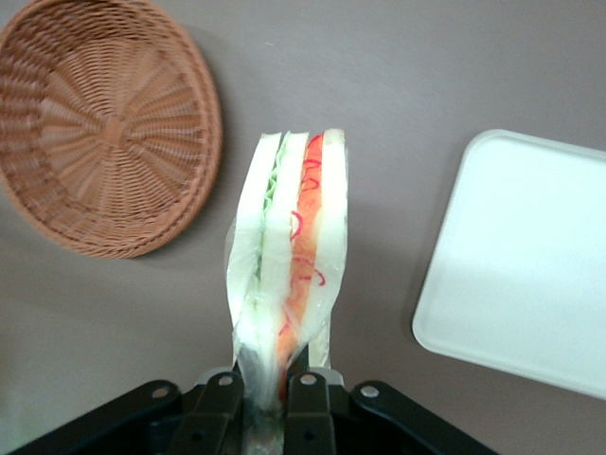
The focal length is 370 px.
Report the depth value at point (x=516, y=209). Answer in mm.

Approx. 410 mm

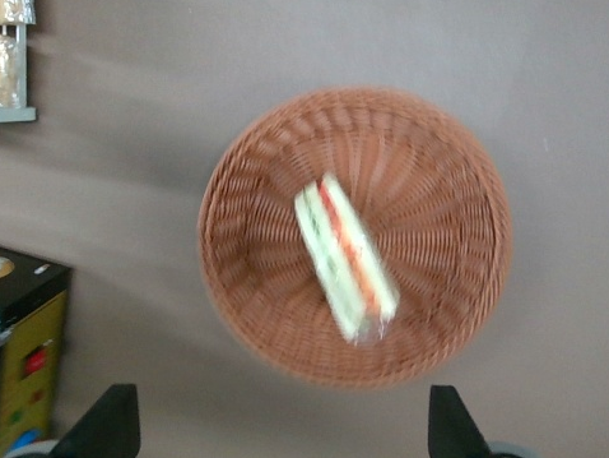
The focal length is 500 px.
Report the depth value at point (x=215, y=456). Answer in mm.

Approx. 598 mm

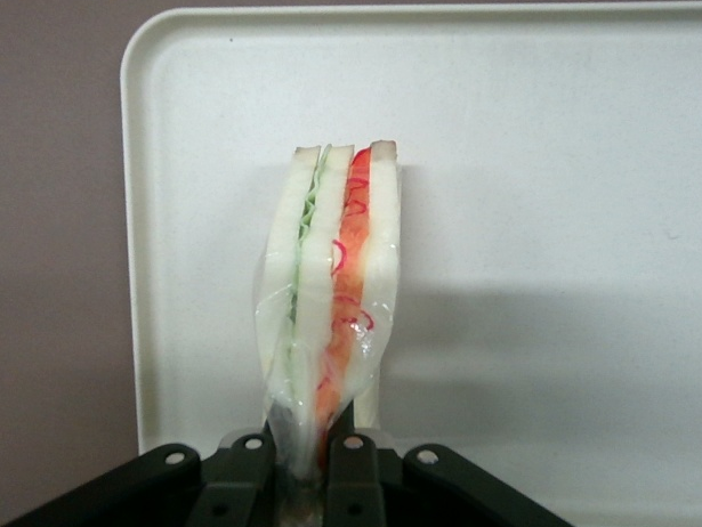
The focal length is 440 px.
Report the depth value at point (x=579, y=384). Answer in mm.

Approx. 236 mm

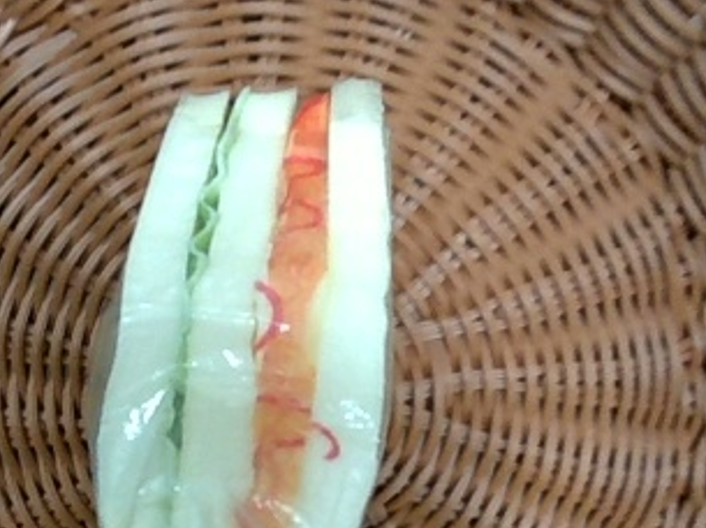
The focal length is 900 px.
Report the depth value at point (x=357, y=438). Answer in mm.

Approx. 149 mm

